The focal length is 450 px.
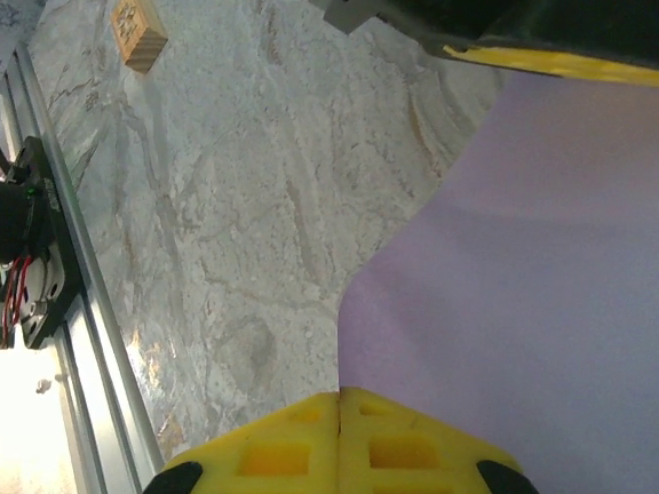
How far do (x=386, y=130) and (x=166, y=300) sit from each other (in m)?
0.140

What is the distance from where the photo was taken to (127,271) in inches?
10.03

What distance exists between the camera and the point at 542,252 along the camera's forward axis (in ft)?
0.380

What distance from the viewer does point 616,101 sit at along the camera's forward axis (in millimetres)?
109

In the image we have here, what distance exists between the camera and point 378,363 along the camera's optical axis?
143 millimetres

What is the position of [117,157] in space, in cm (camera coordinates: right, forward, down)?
(-13.9, 29.3, -5.9)

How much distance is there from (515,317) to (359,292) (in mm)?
51

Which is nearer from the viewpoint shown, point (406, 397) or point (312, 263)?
point (406, 397)

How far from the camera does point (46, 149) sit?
1.272ft

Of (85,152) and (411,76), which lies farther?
(85,152)

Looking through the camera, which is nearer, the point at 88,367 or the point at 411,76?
the point at 411,76

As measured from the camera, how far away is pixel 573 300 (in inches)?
4.30

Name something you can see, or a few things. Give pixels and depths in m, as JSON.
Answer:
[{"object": "rail", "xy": [89, 269], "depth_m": 0.287}, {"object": "counter", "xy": [230, 198], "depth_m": 0.205}, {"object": "tan block", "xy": [139, 25], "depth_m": 0.275}]

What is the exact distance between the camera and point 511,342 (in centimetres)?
11.8

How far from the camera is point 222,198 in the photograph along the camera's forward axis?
0.209 meters

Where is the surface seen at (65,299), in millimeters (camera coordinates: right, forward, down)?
(-170, 289, 34)

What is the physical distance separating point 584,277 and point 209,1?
24.4 centimetres

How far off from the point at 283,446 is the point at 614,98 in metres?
0.111
